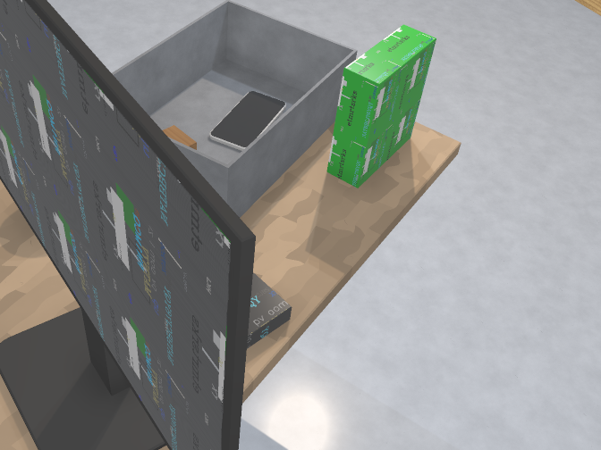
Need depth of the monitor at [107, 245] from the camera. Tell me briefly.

It's about 54.4 cm away.

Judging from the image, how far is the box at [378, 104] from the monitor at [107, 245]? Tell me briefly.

57.5 cm

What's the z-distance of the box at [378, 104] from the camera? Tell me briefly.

Approximately 102.1 cm.

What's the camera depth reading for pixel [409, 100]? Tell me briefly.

Approximately 112.8 cm.

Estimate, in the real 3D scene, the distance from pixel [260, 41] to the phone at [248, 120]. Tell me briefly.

Just about 17.0 cm.

